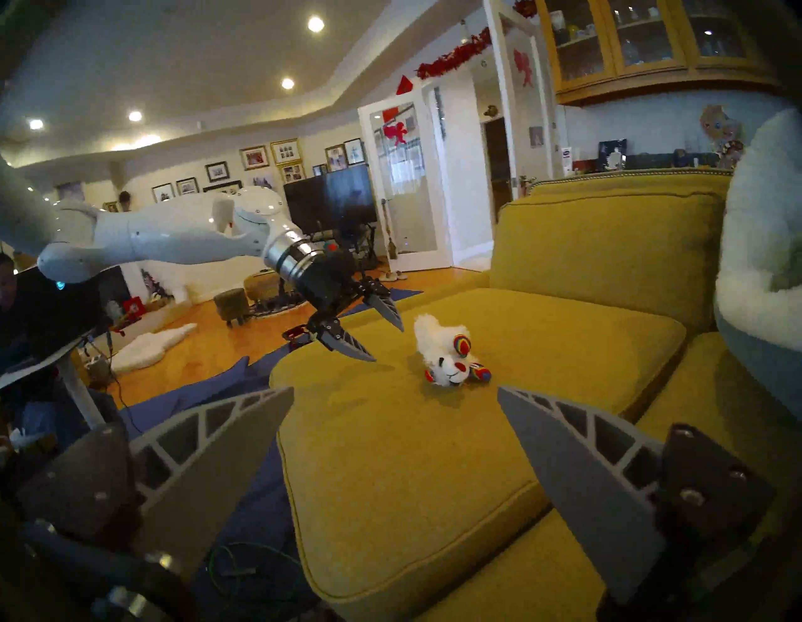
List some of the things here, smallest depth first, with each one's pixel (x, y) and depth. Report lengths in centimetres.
1. yellow sofa: [410, 497], 29.7 cm
2. white stuffed toy: [445, 351], 42.7 cm
3. white glass door: [528, 101], 180.7 cm
4. red tinsel garland: [463, 53], 242.5 cm
5. white fluffy pet bed: [148, 349], 276.2 cm
6. white glass door: [398, 130], 348.4 cm
7. red bow: [397, 131], 349.9 cm
8. framed picture: [162, 193], 403.7 cm
9. framed picture: [219, 171], 437.1 cm
10. black flat-screen TV: [345, 198], 438.0 cm
11. framed picture: [252, 158], 457.5 cm
12. framed picture: [354, 148], 463.8 cm
13. framed picture: [288, 151], 481.1 cm
14. framed picture: [336, 160], 483.4 cm
15. framed picture: [292, 173], 490.7 cm

